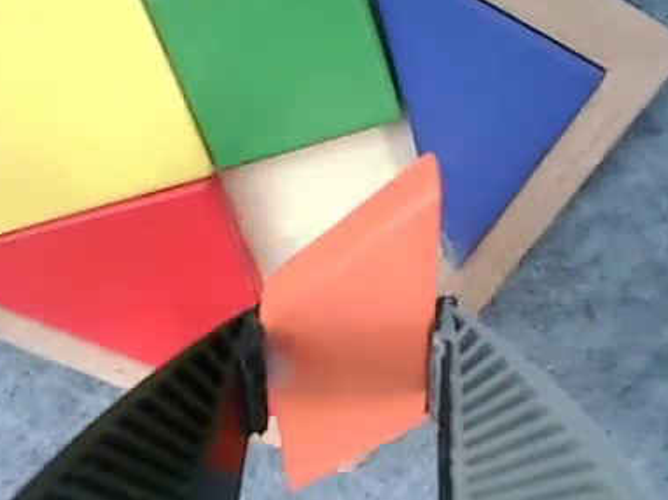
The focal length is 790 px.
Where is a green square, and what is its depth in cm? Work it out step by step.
Pixel: (266, 32)
Endpoints: (183, 83), (374, 19)
Size in pixels = √((374 − 183)² + (83 − 19)²) = 201 px
Actual size ≈ 3.4 cm
Depth = focal length × actual size ÷ size in pixels = 790 × 3.4 ÷ 201 = 13.4 cm
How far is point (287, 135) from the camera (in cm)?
14.1
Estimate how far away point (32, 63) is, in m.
0.136
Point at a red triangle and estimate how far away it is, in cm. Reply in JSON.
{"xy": [142, 273], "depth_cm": 15.9}
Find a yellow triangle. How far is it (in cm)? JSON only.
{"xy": [65, 119], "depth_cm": 14.2}
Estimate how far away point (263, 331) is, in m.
0.128
